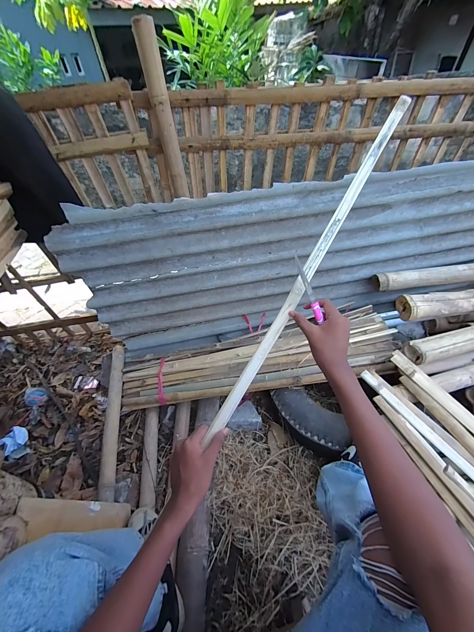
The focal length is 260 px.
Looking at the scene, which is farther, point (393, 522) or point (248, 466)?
point (248, 466)

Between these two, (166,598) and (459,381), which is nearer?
(166,598)

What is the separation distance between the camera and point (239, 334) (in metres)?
1.112

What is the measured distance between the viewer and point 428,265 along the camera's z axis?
1.052 meters

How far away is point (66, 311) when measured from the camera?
2438 millimetres

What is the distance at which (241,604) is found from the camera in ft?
2.128

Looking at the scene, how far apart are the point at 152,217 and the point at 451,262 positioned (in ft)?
3.874

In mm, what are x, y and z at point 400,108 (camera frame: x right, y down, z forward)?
(333, -422, 526)

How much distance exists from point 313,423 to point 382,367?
289 millimetres

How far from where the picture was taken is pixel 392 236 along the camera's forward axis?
95.5cm

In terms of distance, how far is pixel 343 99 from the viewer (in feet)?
2.675

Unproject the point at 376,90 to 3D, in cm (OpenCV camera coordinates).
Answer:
(43.5, -69.9, 80.4)

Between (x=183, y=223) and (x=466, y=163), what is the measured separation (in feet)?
3.029

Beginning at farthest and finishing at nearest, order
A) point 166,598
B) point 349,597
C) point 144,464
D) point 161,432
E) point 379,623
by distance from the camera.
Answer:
point 161,432 → point 144,464 → point 166,598 → point 349,597 → point 379,623

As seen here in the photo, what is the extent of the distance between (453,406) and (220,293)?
77.4 cm

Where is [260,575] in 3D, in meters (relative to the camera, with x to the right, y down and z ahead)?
(0.062, 0.675, 0.674)

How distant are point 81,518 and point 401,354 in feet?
3.009

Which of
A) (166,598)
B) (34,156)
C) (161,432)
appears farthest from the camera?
(161,432)

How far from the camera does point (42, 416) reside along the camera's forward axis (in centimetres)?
102.0

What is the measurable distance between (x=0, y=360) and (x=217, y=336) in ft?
3.332

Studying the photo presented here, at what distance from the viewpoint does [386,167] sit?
0.988 metres

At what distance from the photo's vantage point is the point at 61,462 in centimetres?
90.6
